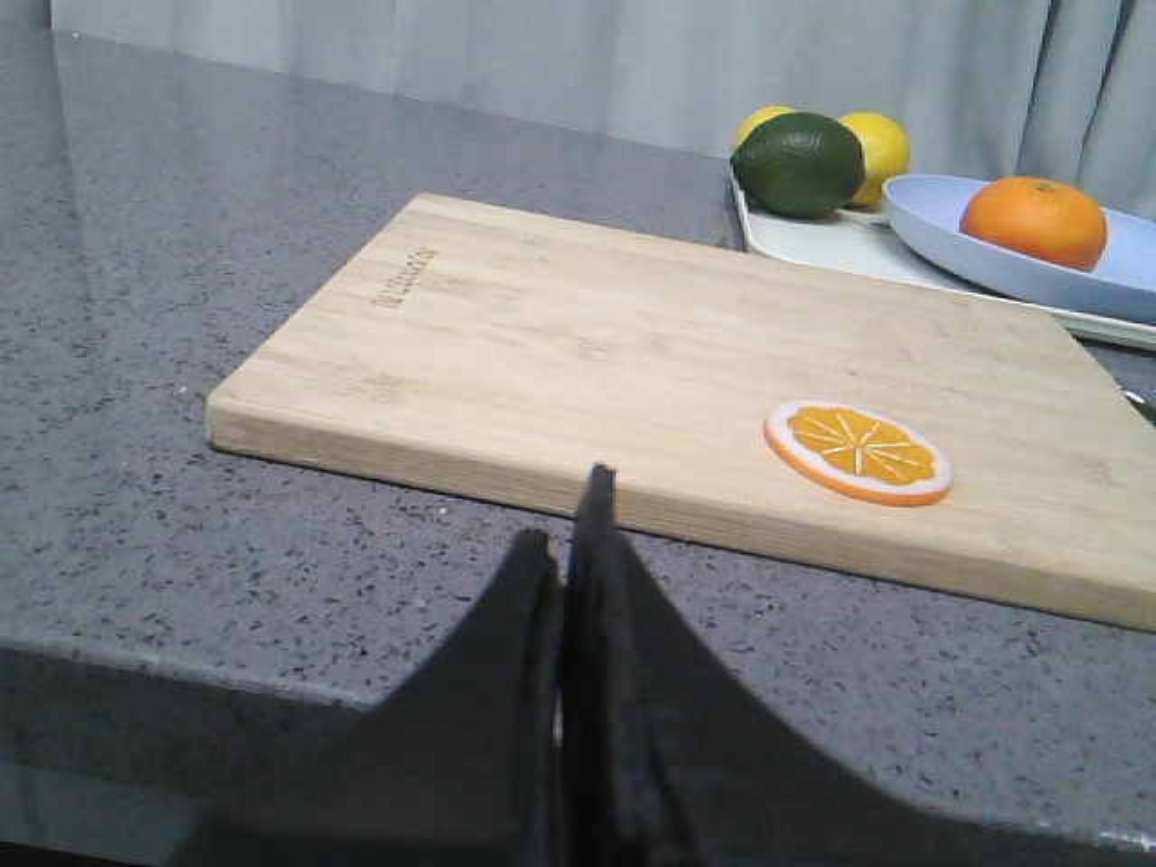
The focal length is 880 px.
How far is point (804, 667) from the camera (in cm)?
21.7
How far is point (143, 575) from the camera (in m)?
0.208
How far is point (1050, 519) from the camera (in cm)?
26.9
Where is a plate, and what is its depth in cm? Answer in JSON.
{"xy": [1126, 289], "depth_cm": 45.4}
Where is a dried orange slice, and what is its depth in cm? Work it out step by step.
Pixel: (860, 452)
Edge pixels: (766, 417), (948, 487)
Apparent span = sqrt((948 - 766)^2 + (487 - 417)^2) = 195 px
True span ≈ 5.7 cm
Distance from the camera = focal length * true span / apparent span = 880 * 5.7 / 195 = 25.7 cm
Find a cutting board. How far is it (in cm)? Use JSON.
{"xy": [495, 351], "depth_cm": 30.8}
